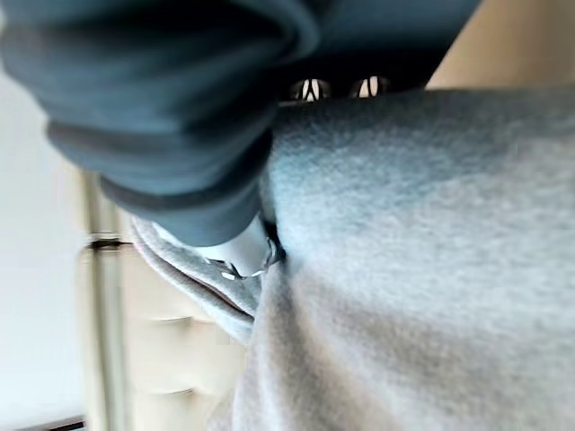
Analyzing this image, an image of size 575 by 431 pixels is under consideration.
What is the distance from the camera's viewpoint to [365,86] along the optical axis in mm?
78

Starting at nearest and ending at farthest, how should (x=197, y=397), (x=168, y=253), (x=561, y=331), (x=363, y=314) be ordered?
(x=561, y=331), (x=363, y=314), (x=168, y=253), (x=197, y=397)

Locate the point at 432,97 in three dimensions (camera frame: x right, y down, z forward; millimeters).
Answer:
(35, -29, 64)

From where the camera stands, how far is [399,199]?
71 mm

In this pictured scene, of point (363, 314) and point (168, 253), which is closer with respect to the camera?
point (363, 314)

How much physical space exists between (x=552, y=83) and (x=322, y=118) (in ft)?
0.969

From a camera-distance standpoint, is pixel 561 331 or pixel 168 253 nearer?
pixel 561 331

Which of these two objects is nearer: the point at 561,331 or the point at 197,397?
the point at 561,331

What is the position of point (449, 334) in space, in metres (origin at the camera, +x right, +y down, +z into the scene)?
(0.038, 0.023, 0.062)

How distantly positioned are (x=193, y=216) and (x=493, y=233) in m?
0.067

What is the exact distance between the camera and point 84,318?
785 millimetres

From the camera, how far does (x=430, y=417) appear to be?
0.070 m

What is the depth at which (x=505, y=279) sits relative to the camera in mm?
60

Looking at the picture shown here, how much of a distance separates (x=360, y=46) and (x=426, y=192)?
3.6 cm

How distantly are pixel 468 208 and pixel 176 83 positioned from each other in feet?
0.218

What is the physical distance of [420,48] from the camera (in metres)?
0.069

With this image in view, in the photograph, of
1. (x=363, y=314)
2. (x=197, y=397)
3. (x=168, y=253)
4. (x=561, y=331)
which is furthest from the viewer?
(x=197, y=397)

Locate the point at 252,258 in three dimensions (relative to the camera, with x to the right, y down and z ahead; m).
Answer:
(-0.007, 0.009, 0.085)

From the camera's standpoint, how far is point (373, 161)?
0.222ft

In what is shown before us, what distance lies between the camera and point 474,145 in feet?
0.209

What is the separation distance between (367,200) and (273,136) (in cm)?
2.9

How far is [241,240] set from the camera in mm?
80

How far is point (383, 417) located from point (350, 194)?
0.212 feet
